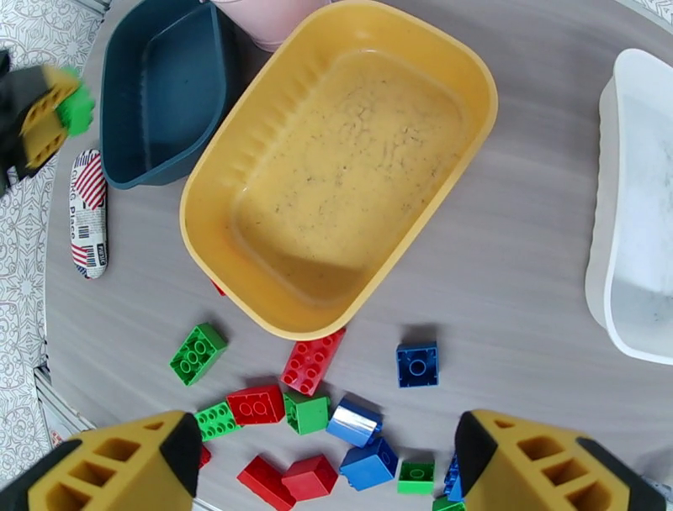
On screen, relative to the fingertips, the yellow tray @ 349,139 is higher.
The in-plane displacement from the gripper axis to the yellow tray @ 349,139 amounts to 1.1cm right and 4.4cm up.
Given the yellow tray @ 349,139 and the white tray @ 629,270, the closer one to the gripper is the yellow tray.
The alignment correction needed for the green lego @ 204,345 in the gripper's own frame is 12.3cm left and 12.9cm down.
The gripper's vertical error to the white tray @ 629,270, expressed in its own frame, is 2.3cm down.
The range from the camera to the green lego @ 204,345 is 31.1cm.
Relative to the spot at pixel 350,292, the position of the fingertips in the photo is lower.
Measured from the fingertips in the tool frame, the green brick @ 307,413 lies 2.4cm left, 15.9cm down and 13.1cm forward.
